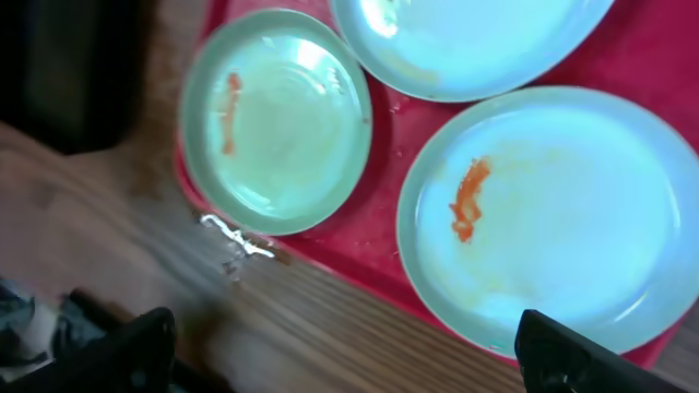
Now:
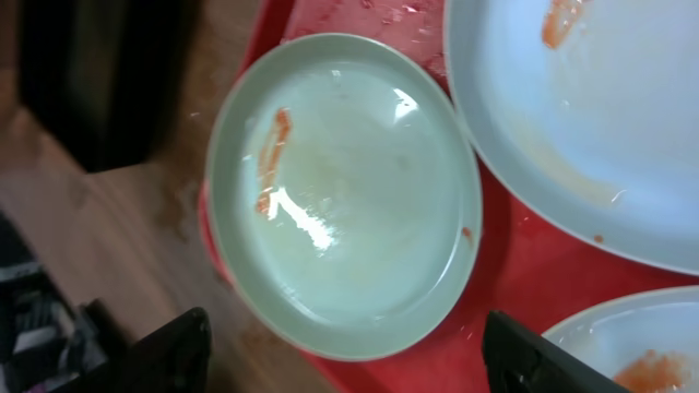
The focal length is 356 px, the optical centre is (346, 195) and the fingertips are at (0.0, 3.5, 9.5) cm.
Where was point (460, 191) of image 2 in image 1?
[358, 96]
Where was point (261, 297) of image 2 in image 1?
[235, 212]
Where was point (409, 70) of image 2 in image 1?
[316, 26]
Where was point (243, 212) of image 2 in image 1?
[211, 156]
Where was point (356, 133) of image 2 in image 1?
[288, 77]
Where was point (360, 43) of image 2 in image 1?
[282, 13]
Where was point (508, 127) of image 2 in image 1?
[377, 49]
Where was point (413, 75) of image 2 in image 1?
[318, 29]
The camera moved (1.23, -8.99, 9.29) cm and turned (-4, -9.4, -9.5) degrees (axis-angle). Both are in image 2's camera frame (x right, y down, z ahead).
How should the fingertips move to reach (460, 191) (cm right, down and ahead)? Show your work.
Same point in image 1: (358, 96)
Lens distortion: small
Without the rotation = (358, 96) rotated by (4, 9.4, 9.5) degrees = (437, 75)
Disparity in y = 75 - 191 = -116 px
Pixels from centre = 75 - 195 = -120 px
Depth = (focal length * move down - pixels from centre * move ahead) / disparity = (356 * (-8.99) - (-120) * 9.29) / (-116) = (-3200.44 - (-1114.8)) / (-116) = -2085.64 / (-116) = 18.0 cm
Right of the camera = (x - centre x) * depth / focal length = (460 - 346) * 18.0 / 356 = 5.8 cm
Down from the camera = (y - centre y) * depth / focal length = (191 - 195) * 18.0 / 356 = -0.2 cm
Offset = (right, down, depth) - fingertips = (5.8, -0.2, 18.0) - (0.0, 3.5, 9.5) = (5.8, -3.7, 8.5) cm
Is that point where the fingertips would close? no
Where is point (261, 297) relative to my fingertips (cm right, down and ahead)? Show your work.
Same point in image 1: (235, 212)
Lens distortion: small
Without the rotation = (235, 212) rotated by (4, 9.4, 9.5) degrees = (297, 174)
Disparity in y = 174 - 297 = -123 px
Pixels from centre = 174 - 195 = -21 px
Depth = (focal length * move down - pixels from centre * move ahead) / disparity = (356 * (-8.99) - (-21) * 9.29) / (-123) = (-3200.44 - (-195.09)) / (-123) = -3005.35 / (-123) = 24.4 cm
Right of the camera = (x - centre x) * depth / focal length = (261 - 346) * 24.4 / 356 = -5.8 cm
Down from the camera = (y - centre y) * depth / focal length = (297 - 195) * 24.4 / 356 = 7.0 cm
Offset = (right, down, depth) - fingertips = (-5.8, 7.0, 24.4) - (0.0, 3.5, 9.5) = (-5.8, 3.5, 14.9) cm
Is that point where the fingertips would close? no
